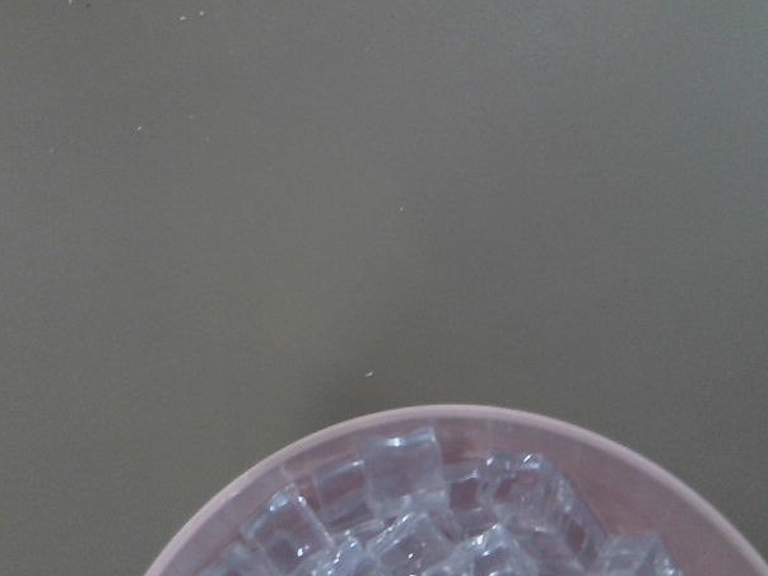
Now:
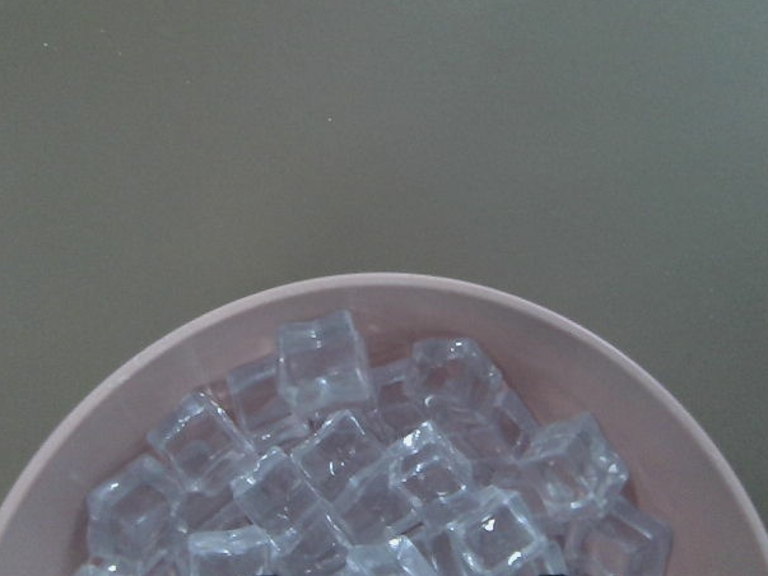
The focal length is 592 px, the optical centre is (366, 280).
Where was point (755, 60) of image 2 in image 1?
out of view
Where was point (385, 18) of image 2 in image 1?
[460, 105]
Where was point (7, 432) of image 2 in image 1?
[97, 491]
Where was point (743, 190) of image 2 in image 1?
out of view
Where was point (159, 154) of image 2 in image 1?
[244, 233]
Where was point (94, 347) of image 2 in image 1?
[179, 415]
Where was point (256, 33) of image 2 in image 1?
[337, 118]
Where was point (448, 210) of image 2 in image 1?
[516, 297]
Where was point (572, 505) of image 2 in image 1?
out of view
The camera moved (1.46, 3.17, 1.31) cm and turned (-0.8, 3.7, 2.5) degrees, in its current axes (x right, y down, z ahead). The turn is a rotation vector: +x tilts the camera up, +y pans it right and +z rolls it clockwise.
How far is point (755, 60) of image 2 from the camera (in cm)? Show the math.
Same point in image 1: out of view, so can't triangulate
Depth: about 28.5 cm
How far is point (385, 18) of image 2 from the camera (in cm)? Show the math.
Same point in image 1: (460, 105)
Lens distortion: small
Corrected for the turn = (460, 105) rotated by (0.8, -3.7, -2.5) degrees = (414, 94)
Disparity in y = 94 - 18 = 76 px
Pixels from centre = 94 - 280 = -186 px
Depth = (focal length * move down - pixels from centre * move ahead) / disparity = (592 * 3.17 - (-186) * 1.31) / 76 = (1876.64 - (-243.66)) / 76 = 2120.3 / 76 = 27.9 cm
